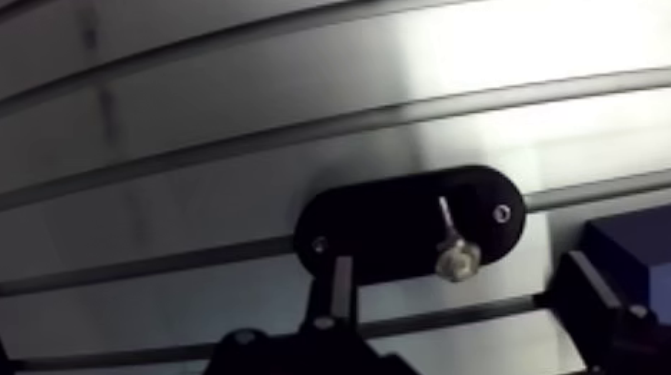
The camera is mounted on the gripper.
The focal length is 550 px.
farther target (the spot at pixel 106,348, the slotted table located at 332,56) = the spot at pixel 106,348
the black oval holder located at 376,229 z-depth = 0.237 m
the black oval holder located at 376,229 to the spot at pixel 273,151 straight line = 0.058 m
